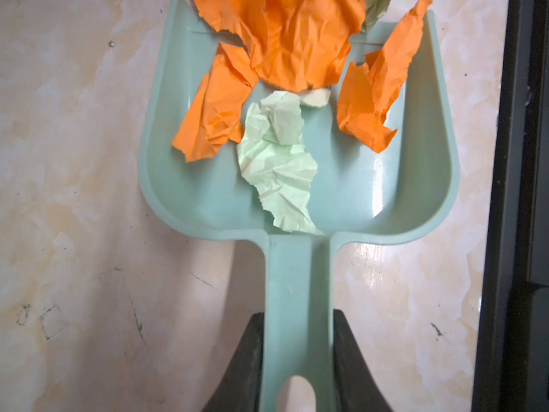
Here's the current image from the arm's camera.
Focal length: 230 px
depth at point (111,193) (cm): 13.3
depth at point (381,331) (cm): 12.5
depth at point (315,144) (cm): 12.5
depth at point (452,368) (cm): 12.3
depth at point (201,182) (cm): 12.4
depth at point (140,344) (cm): 13.0
